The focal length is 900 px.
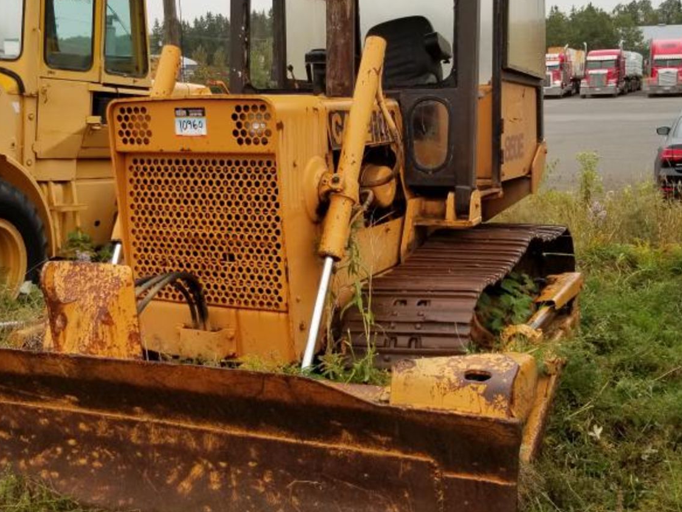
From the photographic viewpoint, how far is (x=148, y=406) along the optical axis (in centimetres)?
293

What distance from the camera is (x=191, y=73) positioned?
15987mm

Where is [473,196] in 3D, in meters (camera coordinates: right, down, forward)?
(0.64, -0.29, 4.37)

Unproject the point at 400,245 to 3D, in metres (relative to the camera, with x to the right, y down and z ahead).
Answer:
(0.29, -0.05, 4.36)

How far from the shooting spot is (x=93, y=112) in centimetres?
742

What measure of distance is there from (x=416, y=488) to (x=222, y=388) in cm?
65

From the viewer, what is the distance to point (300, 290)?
349cm

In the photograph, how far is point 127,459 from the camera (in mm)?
3035

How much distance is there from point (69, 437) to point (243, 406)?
29.2 inches

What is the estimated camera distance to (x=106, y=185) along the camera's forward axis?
755cm

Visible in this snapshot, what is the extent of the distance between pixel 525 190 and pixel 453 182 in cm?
148

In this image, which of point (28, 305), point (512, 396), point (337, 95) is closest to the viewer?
point (512, 396)

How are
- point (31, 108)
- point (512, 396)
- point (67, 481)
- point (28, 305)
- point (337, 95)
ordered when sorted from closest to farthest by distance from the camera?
1. point (512, 396)
2. point (67, 481)
3. point (337, 95)
4. point (28, 305)
5. point (31, 108)

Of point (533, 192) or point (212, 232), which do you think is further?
point (533, 192)

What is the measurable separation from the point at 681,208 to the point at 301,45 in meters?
4.96

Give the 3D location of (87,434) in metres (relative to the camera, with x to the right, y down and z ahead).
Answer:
(-0.86, 0.61, 3.07)

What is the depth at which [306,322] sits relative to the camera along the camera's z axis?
3532 mm

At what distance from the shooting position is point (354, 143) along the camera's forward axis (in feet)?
11.8

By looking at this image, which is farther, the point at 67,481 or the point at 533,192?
the point at 533,192

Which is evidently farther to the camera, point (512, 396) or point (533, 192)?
point (533, 192)

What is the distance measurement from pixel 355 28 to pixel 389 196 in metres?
1.00

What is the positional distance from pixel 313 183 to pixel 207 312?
0.67 metres

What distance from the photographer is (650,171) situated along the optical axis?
15.6 meters
